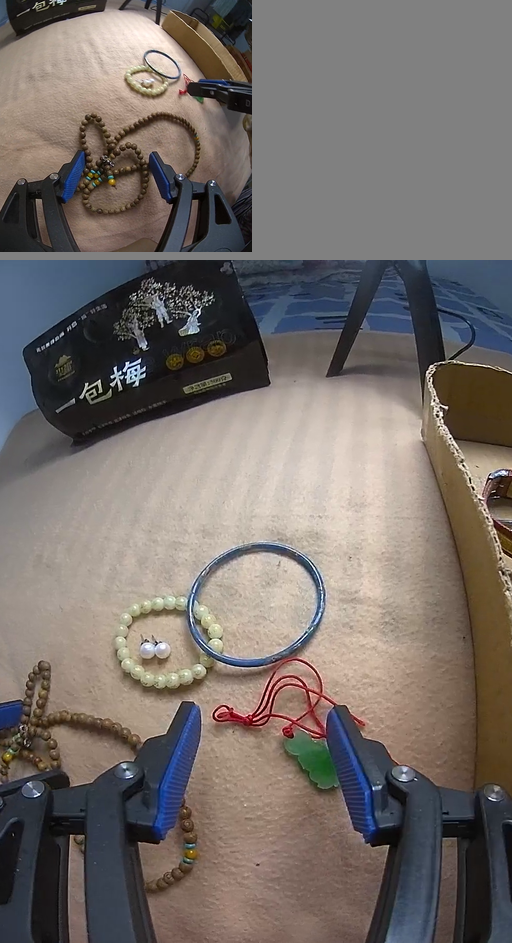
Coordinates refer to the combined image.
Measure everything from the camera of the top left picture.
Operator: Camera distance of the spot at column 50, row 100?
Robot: Approximately 11.8 centimeters.
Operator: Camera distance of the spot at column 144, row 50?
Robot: Approximately 17.7 centimeters.
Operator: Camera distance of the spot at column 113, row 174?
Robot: Approximately 11.5 centimeters.
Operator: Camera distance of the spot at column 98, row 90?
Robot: Approximately 13.6 centimeters.
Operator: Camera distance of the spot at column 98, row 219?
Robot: Approximately 10.0 centimeters.
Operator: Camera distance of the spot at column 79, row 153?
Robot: Approximately 10.2 centimeters.
